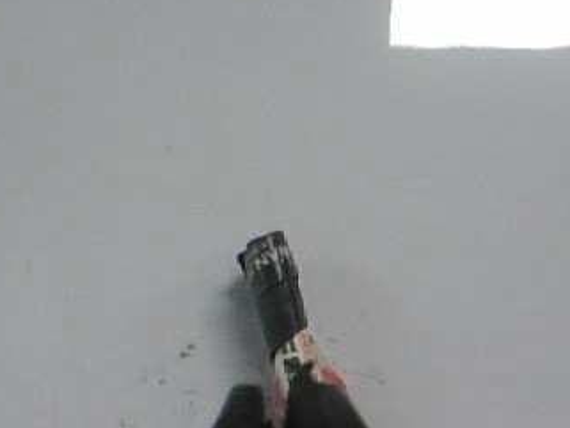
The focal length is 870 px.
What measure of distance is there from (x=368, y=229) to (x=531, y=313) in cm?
7.6

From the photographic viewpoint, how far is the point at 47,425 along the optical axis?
1.127 feet

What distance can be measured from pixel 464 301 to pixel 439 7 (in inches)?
5.47

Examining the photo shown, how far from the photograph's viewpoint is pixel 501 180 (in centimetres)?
37.9

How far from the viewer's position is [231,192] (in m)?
0.377

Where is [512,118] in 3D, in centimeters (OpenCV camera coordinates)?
(10.1, -4.2, 38.9)

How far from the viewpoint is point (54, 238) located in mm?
370

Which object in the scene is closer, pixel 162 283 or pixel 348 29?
pixel 162 283

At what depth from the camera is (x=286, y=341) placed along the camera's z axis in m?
0.292

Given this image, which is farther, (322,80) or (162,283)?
(322,80)

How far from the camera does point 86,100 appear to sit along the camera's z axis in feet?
1.285

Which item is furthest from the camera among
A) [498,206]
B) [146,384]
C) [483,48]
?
[483,48]

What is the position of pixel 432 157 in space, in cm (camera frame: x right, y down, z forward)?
(6.5, -2.5, 38.3)

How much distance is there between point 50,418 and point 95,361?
28 mm

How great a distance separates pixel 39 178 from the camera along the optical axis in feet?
1.244

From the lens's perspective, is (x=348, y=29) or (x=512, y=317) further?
(x=348, y=29)

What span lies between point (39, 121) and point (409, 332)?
186mm

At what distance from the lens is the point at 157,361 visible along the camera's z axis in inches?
13.87

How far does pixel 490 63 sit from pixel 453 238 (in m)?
0.086

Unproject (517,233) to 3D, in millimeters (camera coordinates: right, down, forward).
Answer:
(99, 8, 371)

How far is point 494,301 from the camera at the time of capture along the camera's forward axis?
0.361m

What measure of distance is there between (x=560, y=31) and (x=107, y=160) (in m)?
0.213

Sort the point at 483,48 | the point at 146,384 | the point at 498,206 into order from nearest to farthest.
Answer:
the point at 146,384, the point at 498,206, the point at 483,48
